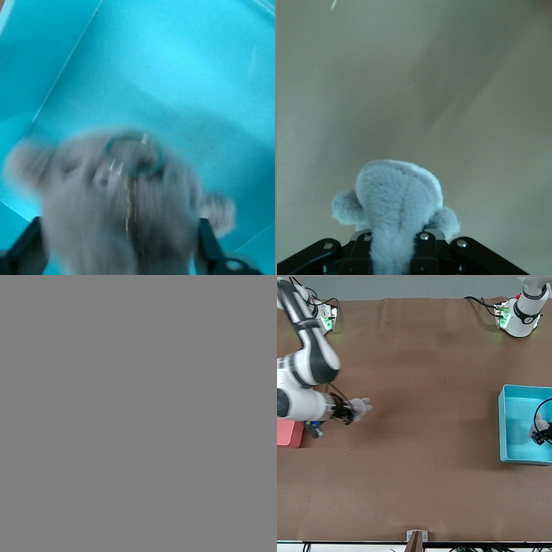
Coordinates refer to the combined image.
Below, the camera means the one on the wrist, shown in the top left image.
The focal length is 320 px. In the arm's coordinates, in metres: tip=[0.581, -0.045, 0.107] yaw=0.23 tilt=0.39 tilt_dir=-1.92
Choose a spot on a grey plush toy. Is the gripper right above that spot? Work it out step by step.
Grey plush toy: at (117, 229)
Where the gripper would land: (121, 241)
Offset right in the picture: about 0.002 m
Offset up in the picture: about 0.019 m
Picture right, in the arm's axes = (cos(yaw), sin(yaw)) = (cos(0.23), sin(0.23)) = (0.974, 0.228)
Picture up, in the arm's axes = (-sin(yaw), cos(yaw)) = (-0.228, 0.974)
Move = offset right * picture right + offset up * picture up = 0.002 * (0.974, 0.228) + 0.019 * (-0.228, 0.974) = (-0.002, 0.019) m
Target = tip + move = (0.581, -0.045) + (-0.002, 0.019) = (0.579, -0.026) m
Distance to move = sqrt((-0.002)^2 + 0.019^2) = 0.019 m
Lined up (within 0.02 m)? 0.019 < 0.02, so yes
